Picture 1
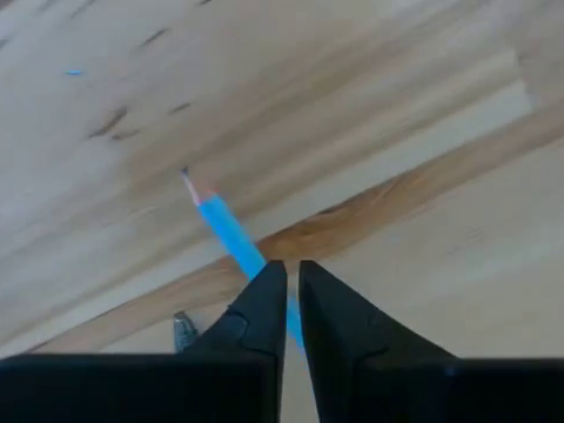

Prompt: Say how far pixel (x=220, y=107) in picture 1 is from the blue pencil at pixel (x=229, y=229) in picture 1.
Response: Approx. 35 millimetres

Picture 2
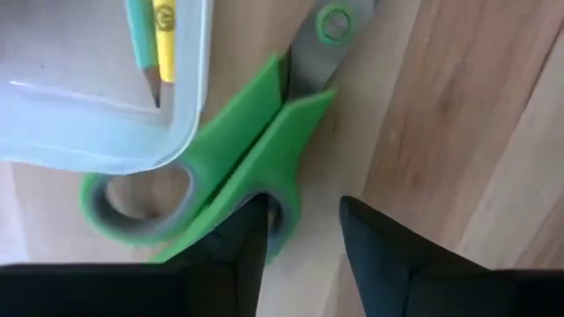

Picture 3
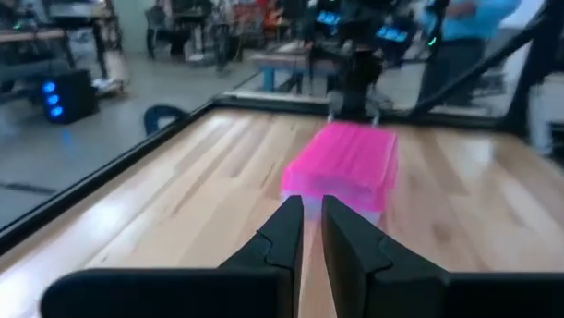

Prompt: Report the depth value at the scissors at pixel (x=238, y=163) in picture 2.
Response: Approx. 91 millimetres

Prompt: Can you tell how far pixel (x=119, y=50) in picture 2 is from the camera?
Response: Approx. 87 millimetres

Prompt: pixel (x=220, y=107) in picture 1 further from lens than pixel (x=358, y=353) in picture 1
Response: Yes

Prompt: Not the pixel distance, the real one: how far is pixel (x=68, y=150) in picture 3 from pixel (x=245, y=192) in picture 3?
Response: Approx. 2853 millimetres

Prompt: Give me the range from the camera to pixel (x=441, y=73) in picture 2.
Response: Approx. 89 millimetres

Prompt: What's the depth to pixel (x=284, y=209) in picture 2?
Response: Approx. 97 millimetres

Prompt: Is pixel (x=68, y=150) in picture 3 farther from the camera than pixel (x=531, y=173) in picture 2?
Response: Yes

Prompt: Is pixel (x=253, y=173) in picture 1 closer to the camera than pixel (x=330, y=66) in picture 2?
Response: No

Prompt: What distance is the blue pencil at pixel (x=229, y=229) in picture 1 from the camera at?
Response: Approx. 113 millimetres

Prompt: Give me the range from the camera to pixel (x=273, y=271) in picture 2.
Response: Approx. 119 millimetres

